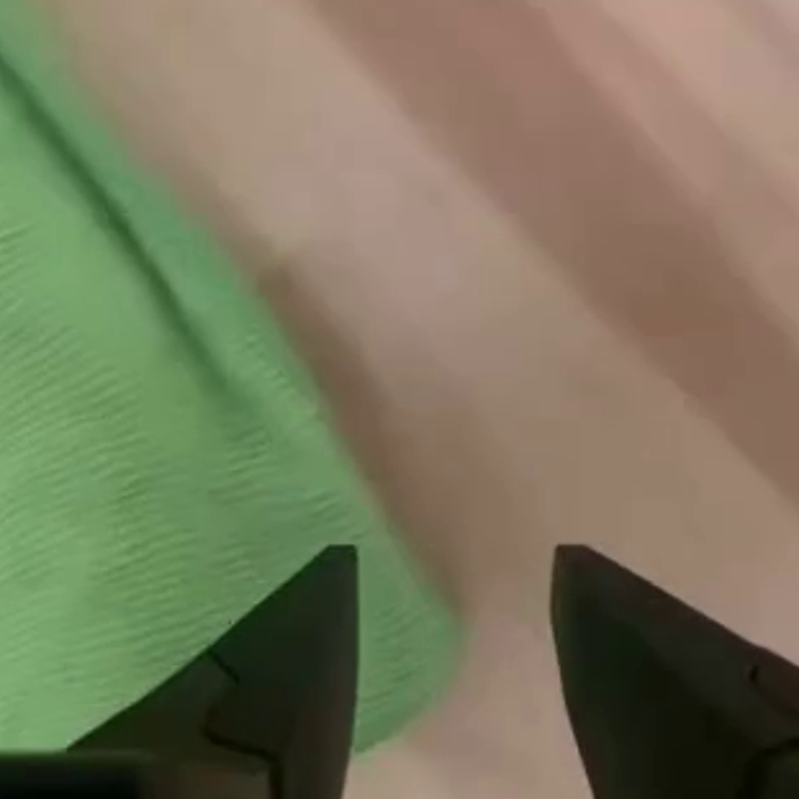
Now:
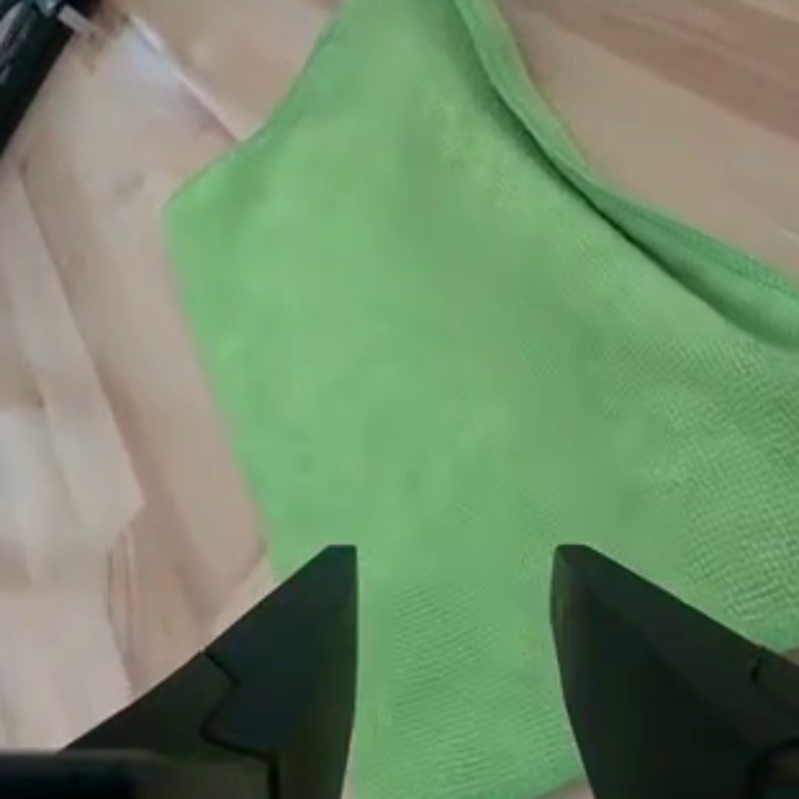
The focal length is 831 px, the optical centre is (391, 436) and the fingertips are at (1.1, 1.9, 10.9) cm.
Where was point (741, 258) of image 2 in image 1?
[199, 234]
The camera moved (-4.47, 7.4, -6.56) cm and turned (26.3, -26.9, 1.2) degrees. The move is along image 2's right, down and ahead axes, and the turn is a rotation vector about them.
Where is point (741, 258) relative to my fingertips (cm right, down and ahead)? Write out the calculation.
Same point in image 1: (199, 234)
Lens distortion: small
Corrected for the turn = (199, 234) rotated by (-26.3, 26.9, -1.2) degrees = (604, 630)
Parallax in y = 630 - 258 = 372 px
Pixels from centre = 630 - 436 = 194 px
Depth = (focal length × move down - pixels from centre × move ahead) / parallax = (831 × 7.4 - 194 × (-6.56)) / 372 = (6149.4 - (-1272.64)) / 372 = 7422.04 / 372 = 20.0 cm
Right of the camera = (x - centre x) × depth / focal length = (741 - 391) × 20.0 / 831 = 8.4 cm
Down from the camera = (y - centre y) × depth / focal length = (258 - 436) × 20.0 / 831 = -4.3 cm
From the fingertips = (right, down, depth) - fingertips = (8.4, -4.3, 20.0) - (1.1, 1.9, 10.9) = (7.3, -6.2, 9.1) cm
Would closing now pinch that exact spot? no
